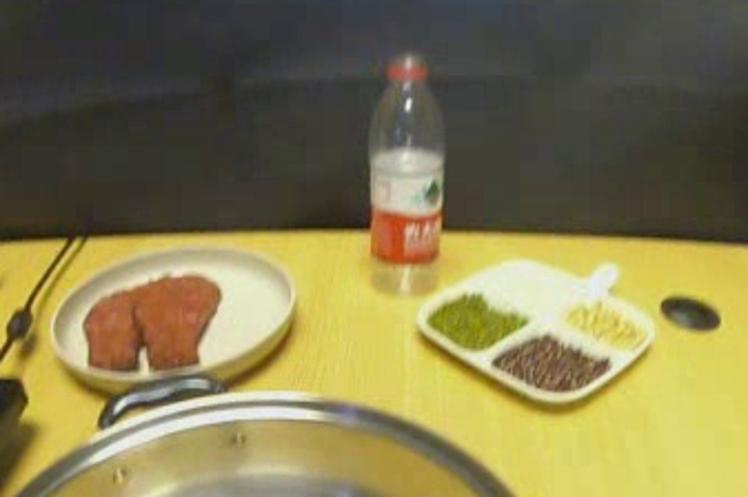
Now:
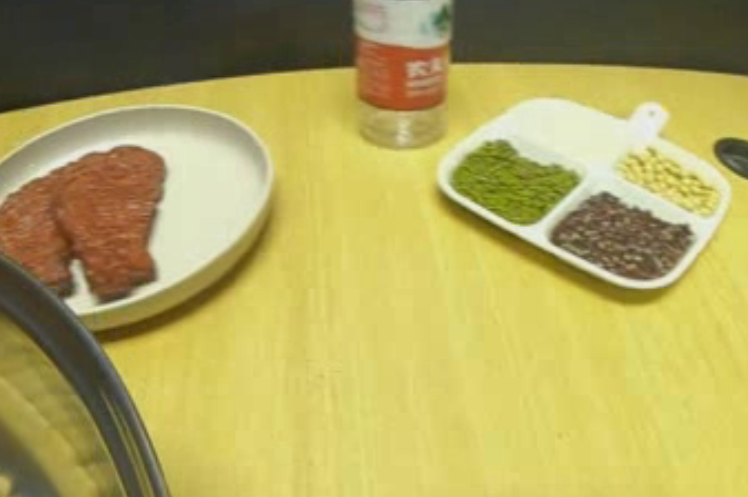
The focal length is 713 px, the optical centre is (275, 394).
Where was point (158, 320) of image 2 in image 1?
[195, 393]
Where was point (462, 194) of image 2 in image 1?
[433, 329]
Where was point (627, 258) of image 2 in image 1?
[549, 380]
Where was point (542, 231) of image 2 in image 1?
[487, 358]
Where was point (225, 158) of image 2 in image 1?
[263, 289]
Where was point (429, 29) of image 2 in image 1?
[422, 200]
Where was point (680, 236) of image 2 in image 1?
[599, 366]
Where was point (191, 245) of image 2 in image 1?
[228, 345]
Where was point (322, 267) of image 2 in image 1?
[318, 373]
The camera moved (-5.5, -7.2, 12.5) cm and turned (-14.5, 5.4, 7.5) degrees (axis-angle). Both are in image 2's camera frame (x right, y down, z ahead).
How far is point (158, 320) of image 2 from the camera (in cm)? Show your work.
Match in image 1: (195, 393)
Lens distortion: too large to triangulate
Depth ≈ 38.4 cm
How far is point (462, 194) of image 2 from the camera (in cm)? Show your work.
Match in image 1: (433, 329)
Lens distortion: too large to triangulate
Depth ≈ 39.6 cm
